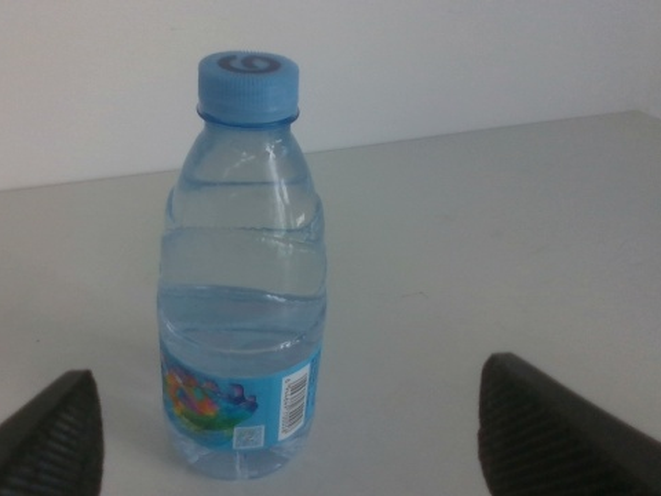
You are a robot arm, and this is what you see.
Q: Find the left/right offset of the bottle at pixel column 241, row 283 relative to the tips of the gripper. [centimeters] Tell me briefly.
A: Looks like 1.7 centimetres left.
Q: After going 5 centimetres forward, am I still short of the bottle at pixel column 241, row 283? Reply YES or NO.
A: YES
